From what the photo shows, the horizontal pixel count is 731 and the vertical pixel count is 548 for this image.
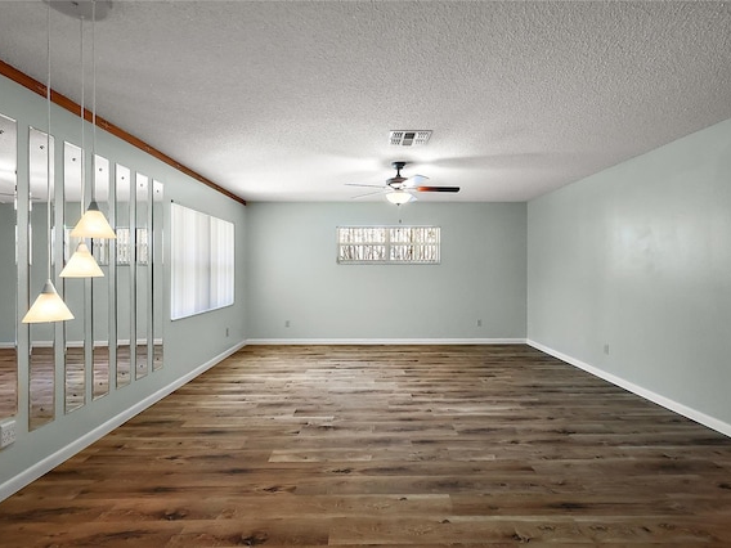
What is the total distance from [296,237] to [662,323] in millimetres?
5458

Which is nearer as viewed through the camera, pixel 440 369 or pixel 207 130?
pixel 207 130

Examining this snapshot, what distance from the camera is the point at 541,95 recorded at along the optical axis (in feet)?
9.17

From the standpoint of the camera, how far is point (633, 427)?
344 cm

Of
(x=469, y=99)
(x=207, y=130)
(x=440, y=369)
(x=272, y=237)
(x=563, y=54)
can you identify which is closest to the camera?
(x=563, y=54)

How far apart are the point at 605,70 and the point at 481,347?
5.19m

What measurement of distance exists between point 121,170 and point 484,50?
3.11 m

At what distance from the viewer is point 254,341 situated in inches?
287

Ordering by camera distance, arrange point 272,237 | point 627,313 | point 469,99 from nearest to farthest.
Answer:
point 469,99
point 627,313
point 272,237

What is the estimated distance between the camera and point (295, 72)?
2476 millimetres

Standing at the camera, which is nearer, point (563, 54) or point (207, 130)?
point (563, 54)

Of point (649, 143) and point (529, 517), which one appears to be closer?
point (529, 517)

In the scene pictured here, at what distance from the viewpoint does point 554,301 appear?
6347 mm

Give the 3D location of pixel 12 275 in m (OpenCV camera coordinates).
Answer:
(-2.15, 0.01, 2.47)

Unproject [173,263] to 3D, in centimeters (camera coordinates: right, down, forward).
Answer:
(-216, -12, 453)

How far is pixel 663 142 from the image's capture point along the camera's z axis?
3863 millimetres

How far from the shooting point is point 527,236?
733cm

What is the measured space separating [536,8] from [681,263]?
3.14 m

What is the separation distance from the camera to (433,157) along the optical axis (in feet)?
14.2

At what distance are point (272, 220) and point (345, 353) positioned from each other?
273cm

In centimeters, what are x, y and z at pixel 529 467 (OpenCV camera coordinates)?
(111, 131, 273)

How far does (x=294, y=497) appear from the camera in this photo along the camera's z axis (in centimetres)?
239

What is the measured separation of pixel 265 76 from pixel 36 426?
8.83 feet
